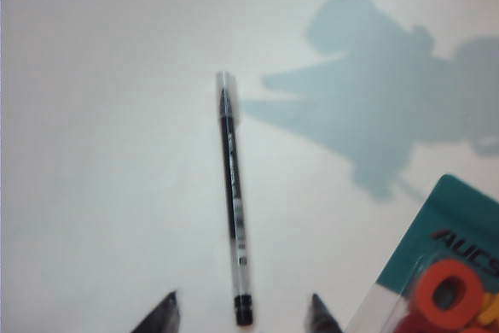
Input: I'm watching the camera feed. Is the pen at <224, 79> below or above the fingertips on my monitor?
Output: above
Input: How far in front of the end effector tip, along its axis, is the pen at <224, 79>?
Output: roughly 0.175 m
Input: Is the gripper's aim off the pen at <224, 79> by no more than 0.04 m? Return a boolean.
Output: true
